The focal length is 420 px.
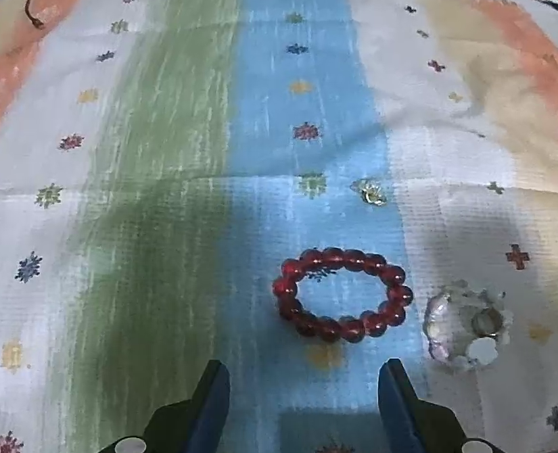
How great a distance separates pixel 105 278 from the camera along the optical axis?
23.8 cm

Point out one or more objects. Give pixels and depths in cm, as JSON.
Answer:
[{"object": "striped cloth", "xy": [161, 149], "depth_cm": 30.1}]

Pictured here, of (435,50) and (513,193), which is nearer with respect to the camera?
(513,193)

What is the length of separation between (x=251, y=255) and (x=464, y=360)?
14.4 centimetres

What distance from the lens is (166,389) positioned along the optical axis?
20.3 cm

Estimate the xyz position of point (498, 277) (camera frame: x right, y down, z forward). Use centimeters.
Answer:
(14.6, 3.2, 24.9)

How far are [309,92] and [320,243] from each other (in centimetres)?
15.0

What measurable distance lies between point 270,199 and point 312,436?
152mm

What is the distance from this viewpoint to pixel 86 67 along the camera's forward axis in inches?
14.11

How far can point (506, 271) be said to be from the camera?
252 mm

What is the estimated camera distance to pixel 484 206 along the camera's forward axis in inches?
10.97

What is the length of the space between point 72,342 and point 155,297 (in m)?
0.06

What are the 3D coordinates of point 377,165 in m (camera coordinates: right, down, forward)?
(0.070, -0.045, 0.294)

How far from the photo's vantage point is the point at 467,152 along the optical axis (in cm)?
30.5

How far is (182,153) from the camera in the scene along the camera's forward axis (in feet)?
0.98

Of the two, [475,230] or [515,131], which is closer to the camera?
[475,230]

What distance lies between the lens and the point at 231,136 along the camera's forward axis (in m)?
0.31

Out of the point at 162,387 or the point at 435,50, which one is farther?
the point at 435,50
